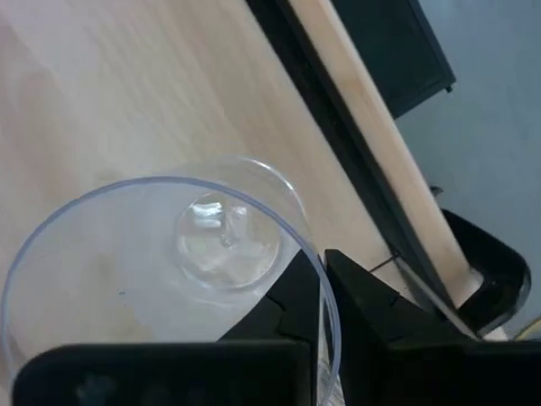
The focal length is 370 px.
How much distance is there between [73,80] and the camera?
172mm

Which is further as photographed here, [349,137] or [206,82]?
[349,137]

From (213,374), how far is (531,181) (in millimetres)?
1370

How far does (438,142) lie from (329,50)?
1009 millimetres

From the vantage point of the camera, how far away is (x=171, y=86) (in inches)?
6.80

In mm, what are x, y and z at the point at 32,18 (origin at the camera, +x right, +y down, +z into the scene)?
(-103, -80, 165)

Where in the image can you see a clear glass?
(162, 281)

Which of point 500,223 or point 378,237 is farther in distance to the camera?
point 500,223

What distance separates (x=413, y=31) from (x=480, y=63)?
2.018 ft

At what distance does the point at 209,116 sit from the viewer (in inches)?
6.93

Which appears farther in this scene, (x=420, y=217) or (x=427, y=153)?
(x=427, y=153)

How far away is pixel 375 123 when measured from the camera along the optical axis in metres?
0.212

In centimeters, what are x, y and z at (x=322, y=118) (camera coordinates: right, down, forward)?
(2.7, -4.2, 18.4)

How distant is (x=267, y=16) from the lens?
6.90 inches

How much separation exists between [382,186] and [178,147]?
113 mm

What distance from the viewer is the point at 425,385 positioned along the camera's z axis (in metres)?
0.047

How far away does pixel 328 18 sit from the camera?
19.9 centimetres

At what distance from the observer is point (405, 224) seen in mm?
213
